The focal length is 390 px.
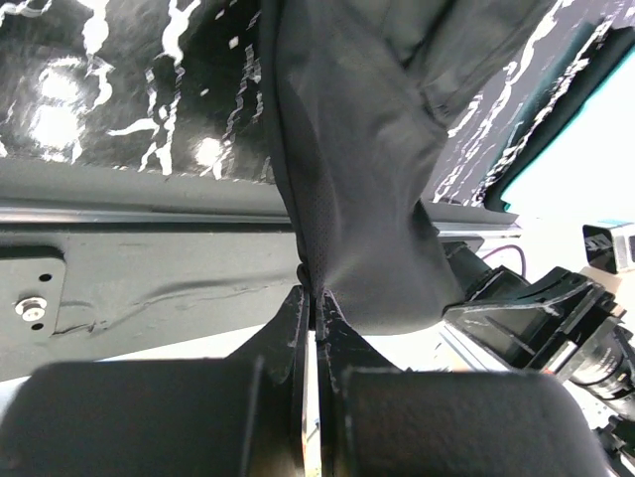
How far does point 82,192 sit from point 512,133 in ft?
1.522

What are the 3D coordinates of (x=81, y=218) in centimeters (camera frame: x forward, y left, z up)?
(21.7, 13.4, 1.4)

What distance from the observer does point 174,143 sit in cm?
21.8

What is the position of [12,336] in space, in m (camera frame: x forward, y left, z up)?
(0.233, 0.187, -0.057)

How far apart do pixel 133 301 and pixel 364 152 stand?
0.191 meters

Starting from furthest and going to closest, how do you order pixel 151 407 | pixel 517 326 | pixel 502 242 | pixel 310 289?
pixel 502 242, pixel 517 326, pixel 310 289, pixel 151 407

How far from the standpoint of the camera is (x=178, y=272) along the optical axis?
283 millimetres

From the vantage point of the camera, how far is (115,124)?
7.58 inches

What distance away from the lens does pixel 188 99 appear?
0.676 feet

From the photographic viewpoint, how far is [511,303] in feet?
1.076

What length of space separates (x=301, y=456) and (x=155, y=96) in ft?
0.611

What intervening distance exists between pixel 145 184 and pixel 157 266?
0.067 metres

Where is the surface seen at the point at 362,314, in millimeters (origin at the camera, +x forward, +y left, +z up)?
(227, -26, -42)

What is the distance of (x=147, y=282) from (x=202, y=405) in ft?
0.871

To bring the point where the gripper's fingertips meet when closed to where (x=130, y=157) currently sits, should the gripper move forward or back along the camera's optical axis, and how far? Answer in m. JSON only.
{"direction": "forward", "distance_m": 0.059}

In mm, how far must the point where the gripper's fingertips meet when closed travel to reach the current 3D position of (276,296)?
241

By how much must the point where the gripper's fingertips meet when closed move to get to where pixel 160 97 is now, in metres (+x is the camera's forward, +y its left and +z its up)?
(0.048, 0.079, 0.093)

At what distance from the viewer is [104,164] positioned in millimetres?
202

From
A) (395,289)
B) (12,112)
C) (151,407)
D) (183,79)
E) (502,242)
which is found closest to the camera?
(151,407)

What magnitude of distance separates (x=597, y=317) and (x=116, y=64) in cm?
37.2

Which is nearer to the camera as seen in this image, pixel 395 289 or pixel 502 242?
pixel 395 289

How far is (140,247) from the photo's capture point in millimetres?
248

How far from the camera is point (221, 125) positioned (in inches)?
9.00

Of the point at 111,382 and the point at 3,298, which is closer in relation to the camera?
the point at 111,382

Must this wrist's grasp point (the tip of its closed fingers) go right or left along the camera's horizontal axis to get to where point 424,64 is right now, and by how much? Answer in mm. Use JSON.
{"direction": "right", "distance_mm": 78}

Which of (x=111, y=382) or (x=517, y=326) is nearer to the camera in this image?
(x=111, y=382)

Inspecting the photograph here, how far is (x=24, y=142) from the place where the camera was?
174 millimetres
